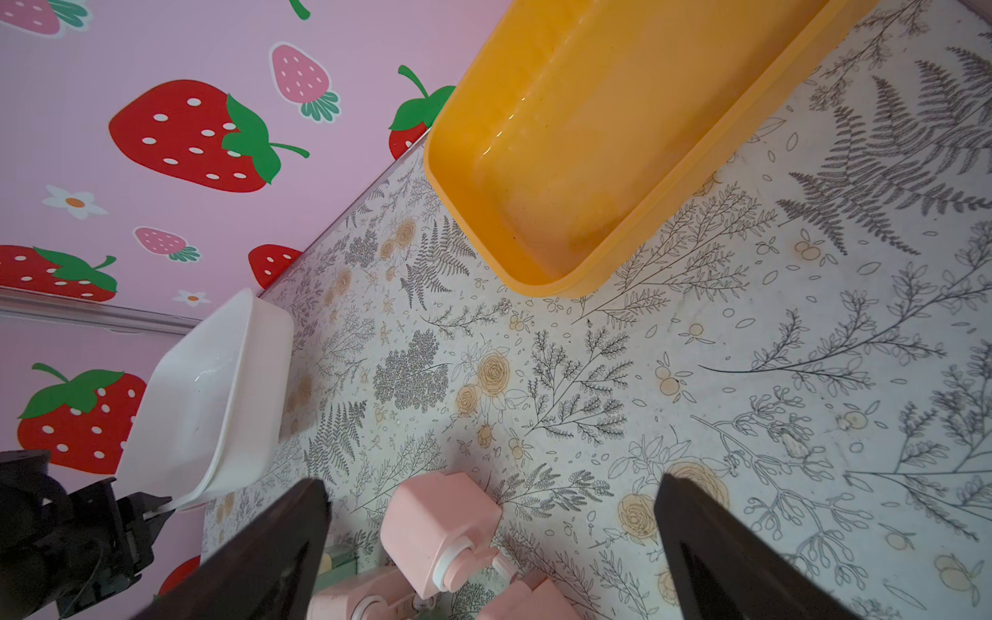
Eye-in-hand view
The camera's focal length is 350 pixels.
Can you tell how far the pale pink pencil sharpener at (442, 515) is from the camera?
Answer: approx. 26.5 cm
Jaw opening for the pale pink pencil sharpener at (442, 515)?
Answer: approx. 9.6 cm
